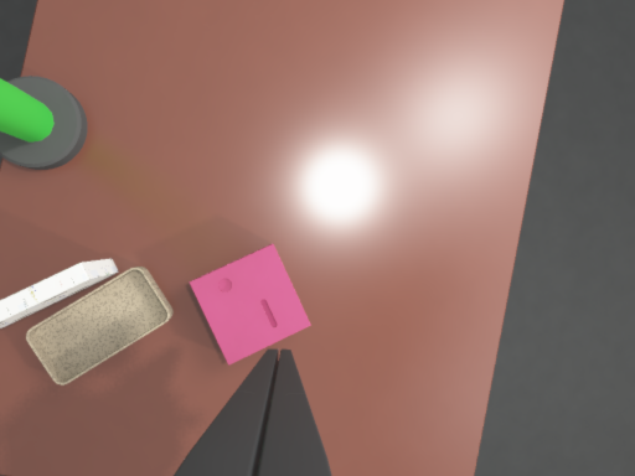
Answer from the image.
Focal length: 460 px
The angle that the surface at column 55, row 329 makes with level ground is 1°.
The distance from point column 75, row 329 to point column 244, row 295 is 17.9cm.
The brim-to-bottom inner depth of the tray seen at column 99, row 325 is 1.6cm.
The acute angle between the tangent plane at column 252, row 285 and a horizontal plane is 0°.
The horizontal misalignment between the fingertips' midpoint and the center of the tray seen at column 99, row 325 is 17.1cm.
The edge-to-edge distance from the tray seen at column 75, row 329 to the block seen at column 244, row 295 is 3.3cm.
